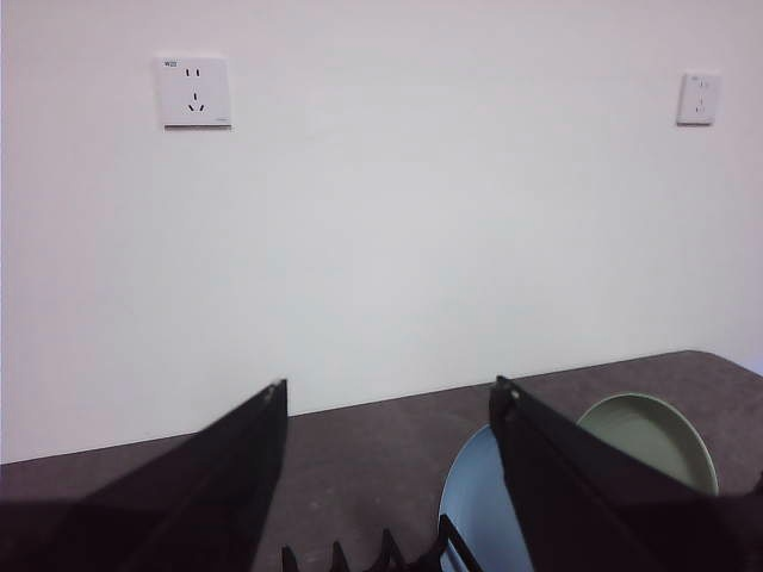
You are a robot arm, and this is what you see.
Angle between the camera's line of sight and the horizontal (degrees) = 19
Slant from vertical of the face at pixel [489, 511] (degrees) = 35
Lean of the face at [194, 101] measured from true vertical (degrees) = 1
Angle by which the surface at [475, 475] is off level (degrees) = 62
